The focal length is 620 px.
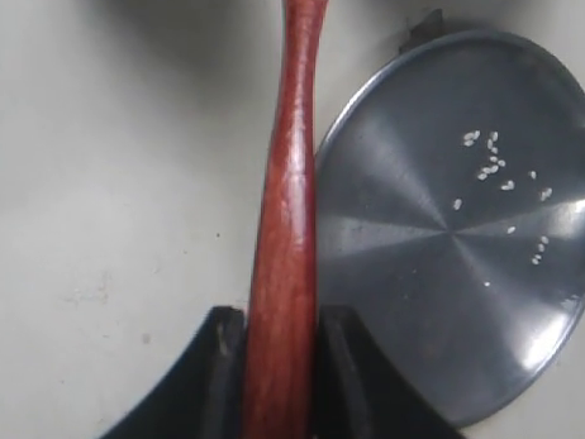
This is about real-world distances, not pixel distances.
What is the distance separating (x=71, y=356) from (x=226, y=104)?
0.114 m

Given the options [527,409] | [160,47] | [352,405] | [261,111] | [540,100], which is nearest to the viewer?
[352,405]

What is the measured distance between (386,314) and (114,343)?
0.436 ft

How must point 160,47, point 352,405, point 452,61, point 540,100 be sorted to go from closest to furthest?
point 352,405 < point 160,47 < point 452,61 < point 540,100

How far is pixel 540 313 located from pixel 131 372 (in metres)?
0.227

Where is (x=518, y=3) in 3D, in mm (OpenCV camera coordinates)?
(117, -112, 321)

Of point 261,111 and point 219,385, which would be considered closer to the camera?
point 219,385

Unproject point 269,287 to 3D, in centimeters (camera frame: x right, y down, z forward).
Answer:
(-0.4, 1.2, 10.9)

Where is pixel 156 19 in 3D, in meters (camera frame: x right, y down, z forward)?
(-0.052, -0.076, 0.233)

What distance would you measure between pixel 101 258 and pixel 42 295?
0.024 m

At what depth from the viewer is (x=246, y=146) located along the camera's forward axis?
260 mm

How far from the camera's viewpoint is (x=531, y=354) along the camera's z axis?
0.353 meters

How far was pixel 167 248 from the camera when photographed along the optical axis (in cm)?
25.1

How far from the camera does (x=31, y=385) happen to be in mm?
234

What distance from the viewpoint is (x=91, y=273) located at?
0.238 meters

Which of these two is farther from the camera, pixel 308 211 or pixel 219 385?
pixel 308 211

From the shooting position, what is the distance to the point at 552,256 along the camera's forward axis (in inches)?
13.99

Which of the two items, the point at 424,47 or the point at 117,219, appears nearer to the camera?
the point at 117,219

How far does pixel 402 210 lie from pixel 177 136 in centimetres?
11.9

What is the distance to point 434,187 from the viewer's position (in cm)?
31.2

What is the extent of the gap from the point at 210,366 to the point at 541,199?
295 millimetres

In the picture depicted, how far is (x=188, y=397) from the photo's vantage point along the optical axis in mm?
84

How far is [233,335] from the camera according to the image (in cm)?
10.2
